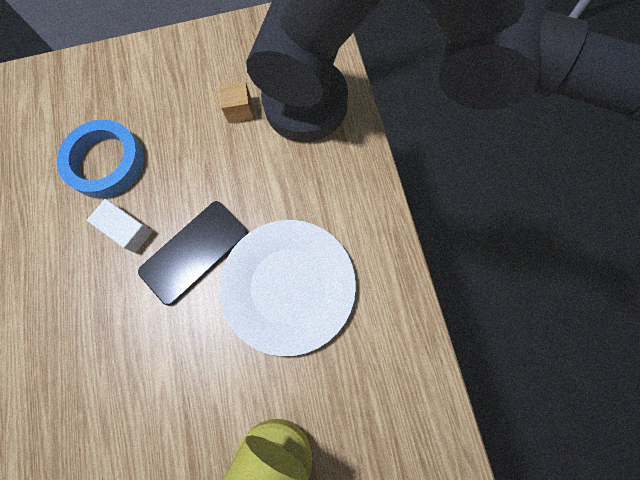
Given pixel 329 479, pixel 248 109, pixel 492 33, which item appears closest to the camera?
pixel 492 33

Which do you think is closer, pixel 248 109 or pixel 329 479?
pixel 329 479

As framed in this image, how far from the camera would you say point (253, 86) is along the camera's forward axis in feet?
1.888

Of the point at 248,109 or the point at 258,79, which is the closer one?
the point at 258,79

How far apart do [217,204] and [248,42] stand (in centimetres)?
26.9

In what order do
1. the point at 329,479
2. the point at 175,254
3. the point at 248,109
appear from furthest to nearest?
the point at 248,109, the point at 175,254, the point at 329,479

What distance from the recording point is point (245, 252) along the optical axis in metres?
0.497

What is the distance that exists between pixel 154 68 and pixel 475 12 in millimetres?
473

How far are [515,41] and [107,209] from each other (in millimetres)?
493

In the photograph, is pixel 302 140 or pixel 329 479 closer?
pixel 329 479

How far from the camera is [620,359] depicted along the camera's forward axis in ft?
3.424

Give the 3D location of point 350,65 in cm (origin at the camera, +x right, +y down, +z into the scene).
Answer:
(4.6, -26.0, 57.8)

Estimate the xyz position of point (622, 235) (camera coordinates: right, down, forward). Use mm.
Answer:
(883, -13, 1131)

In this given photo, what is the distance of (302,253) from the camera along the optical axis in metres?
0.502

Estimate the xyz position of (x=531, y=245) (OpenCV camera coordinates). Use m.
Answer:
(0.619, 0.016, 1.134)

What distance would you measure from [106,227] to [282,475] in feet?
1.203

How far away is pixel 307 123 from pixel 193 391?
36.7 cm

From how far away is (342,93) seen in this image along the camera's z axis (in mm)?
526

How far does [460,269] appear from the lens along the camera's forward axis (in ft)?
3.688

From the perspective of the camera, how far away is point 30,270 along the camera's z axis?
51.5 centimetres

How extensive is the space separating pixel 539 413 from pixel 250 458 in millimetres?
983

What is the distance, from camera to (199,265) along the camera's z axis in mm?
499

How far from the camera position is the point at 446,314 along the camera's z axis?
1093 mm
